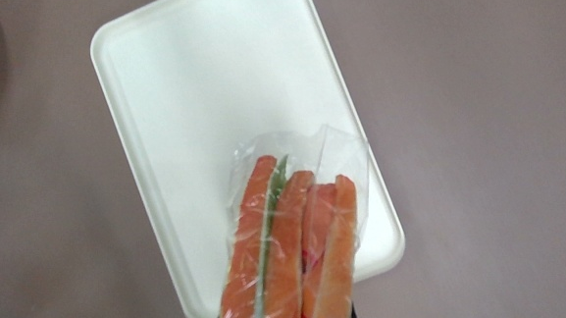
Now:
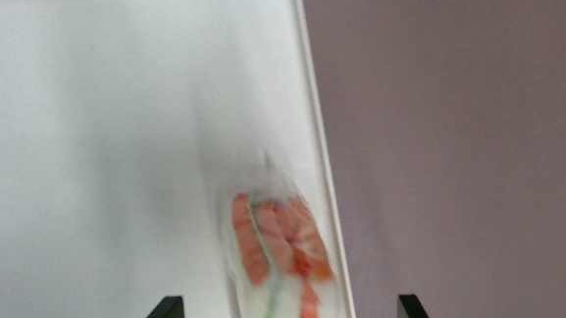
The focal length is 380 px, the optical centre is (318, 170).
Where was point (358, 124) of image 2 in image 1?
[359, 46]
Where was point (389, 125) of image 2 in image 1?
[381, 41]
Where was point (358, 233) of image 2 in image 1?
[374, 118]
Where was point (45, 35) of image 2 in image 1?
[160, 42]
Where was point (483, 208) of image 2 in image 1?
[461, 83]
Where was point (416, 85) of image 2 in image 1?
[395, 9]
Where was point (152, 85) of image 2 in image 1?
[225, 55]
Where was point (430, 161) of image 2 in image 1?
[415, 59]
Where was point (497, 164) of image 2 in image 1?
[467, 49]
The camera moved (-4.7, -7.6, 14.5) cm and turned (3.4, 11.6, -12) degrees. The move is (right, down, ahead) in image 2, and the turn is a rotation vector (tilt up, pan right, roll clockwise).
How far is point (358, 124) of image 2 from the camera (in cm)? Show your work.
Match in image 1: (359, 46)
Lens distortion: small
With the camera's turn undone = (359, 46) rotated by (-3.4, -11.6, 12) degrees = (304, 74)
Disparity in x = 304 - 358 = -54 px
Pixels from centre = 304 - 318 = -14 px
Depth = (focal length * move right - pixels from centre * move ahead) / disparity = (380 * (-4.7) - (-14) * 14.5) / (-54) = (-1786 - (-203)) / (-54) = -1583 / (-54) = 29.3 cm
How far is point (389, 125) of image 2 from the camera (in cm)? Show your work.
Match in image 1: (381, 41)
Lens distortion: small
With the camera's turn undone = (381, 41) rotated by (-3.4, -11.6, 12) degrees = (326, 75)
Disparity in x = 326 - 389 = -63 px
Pixels from centre = 326 - 318 = 8 px
Depth = (focal length * move right - pixels from centre * move ahead) / disparity = (380 * (-4.7) - 8 * 14.5) / (-63) = (-1786 - 116) / (-63) = -1902 / (-63) = 30.2 cm
